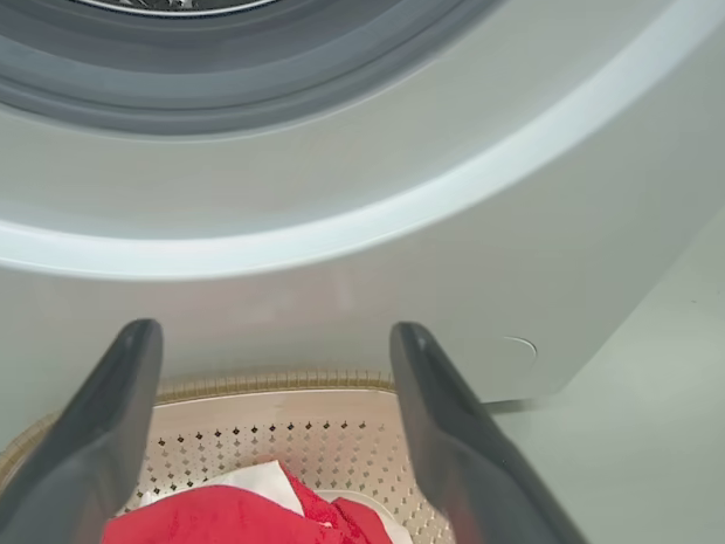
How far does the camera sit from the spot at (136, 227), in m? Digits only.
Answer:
0.273
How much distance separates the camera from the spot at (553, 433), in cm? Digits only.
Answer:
50.9
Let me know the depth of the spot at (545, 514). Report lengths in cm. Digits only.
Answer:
6.6
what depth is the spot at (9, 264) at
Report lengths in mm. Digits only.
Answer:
251
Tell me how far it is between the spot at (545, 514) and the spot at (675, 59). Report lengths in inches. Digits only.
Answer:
9.5
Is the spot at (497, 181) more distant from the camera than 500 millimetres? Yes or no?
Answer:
no
